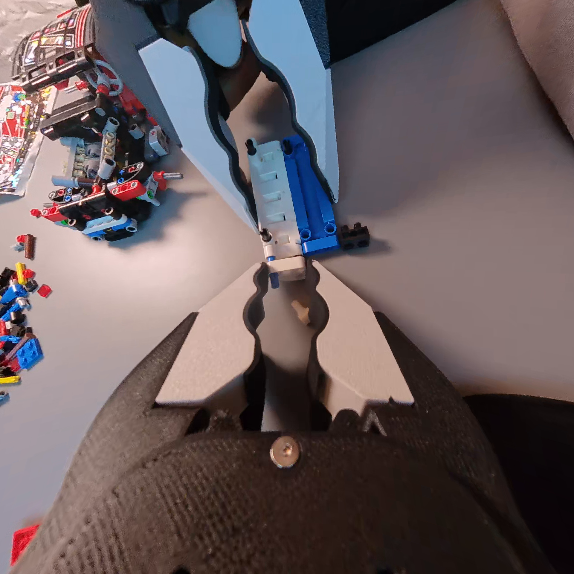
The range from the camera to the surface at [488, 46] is 173 mm.
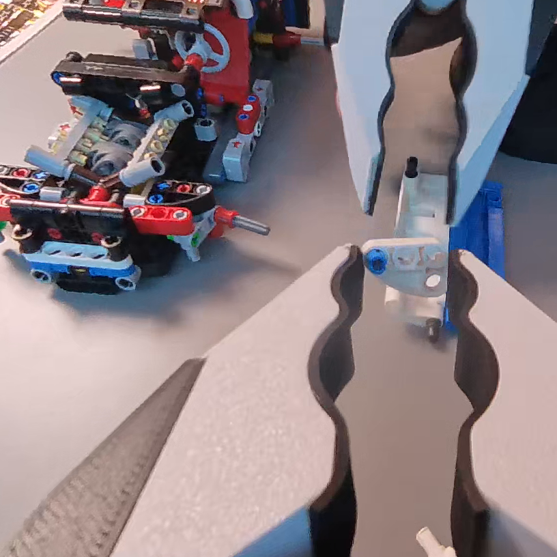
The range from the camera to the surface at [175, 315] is 230 mm.
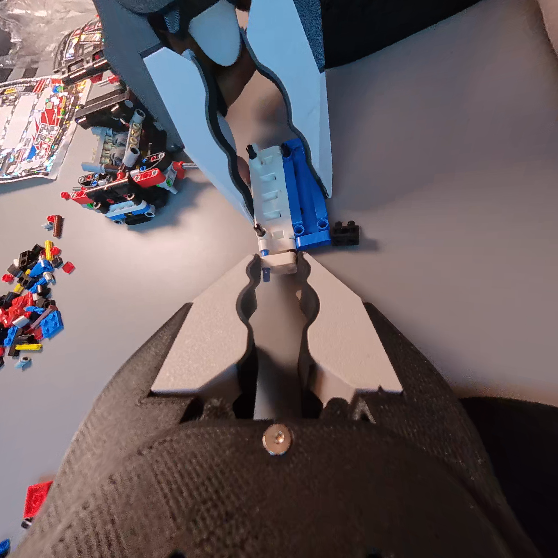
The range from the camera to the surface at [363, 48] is 194 mm.
